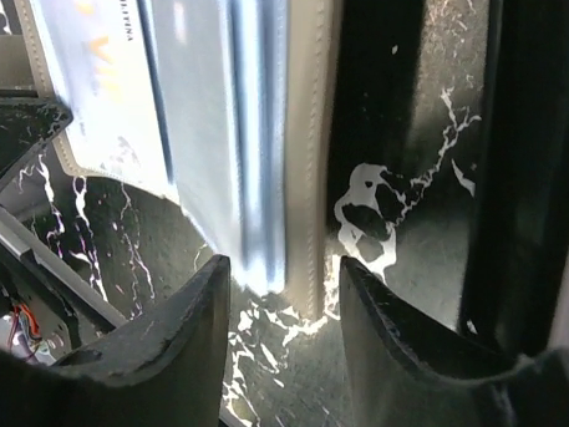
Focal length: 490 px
**How far away from the viewer does the point at [468, 191] sit? Answer in a sentence.**
The range from the camera to the point at [468, 191] is 13.0 cm.

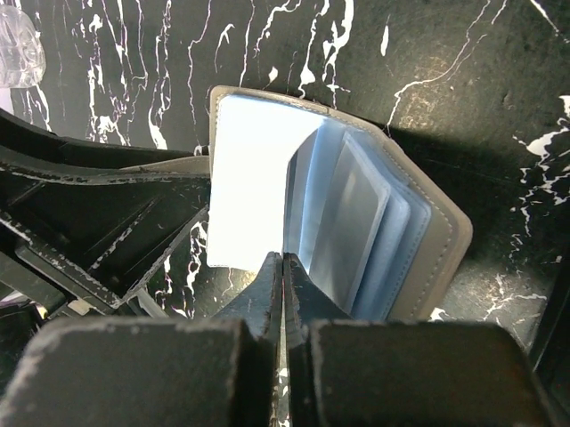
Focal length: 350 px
**How far away from the viewer does the point at [348, 47] sit? Answer in a sentence.**
The range from the camera to the point at [348, 47] is 14.4 cm.

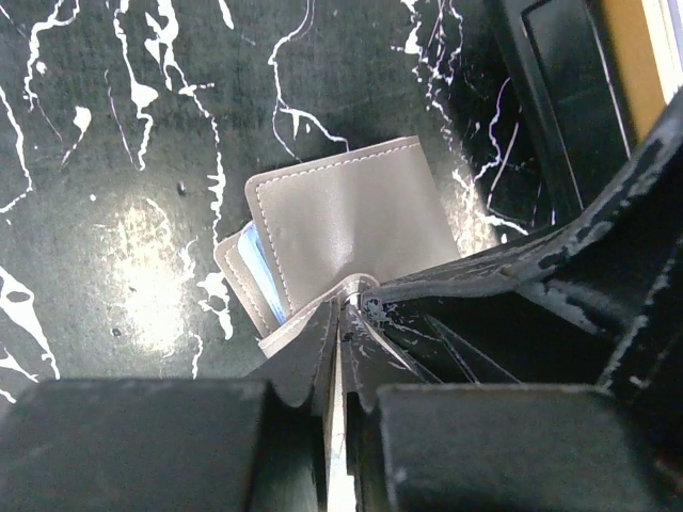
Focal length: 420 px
**How far away from the viewer does the point at [367, 53] sit? Answer in a sentence.**
The range from the camera to the point at [367, 53] is 15.2 cm.

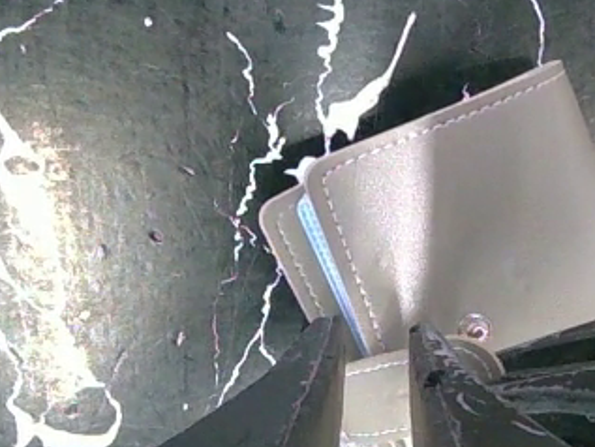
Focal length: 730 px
**How far away from the viewer does the point at [415, 254] sit? Answer in a sentence.**
The range from the camera to the point at [415, 254] is 16.3 cm.

